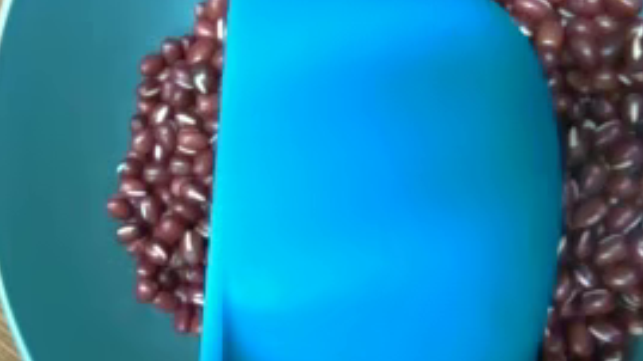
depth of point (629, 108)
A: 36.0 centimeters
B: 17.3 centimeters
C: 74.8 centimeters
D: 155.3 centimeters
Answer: B
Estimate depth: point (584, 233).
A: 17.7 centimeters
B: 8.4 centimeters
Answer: A
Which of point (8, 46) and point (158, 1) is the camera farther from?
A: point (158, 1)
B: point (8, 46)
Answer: A
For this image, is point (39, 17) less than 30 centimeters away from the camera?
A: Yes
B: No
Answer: A
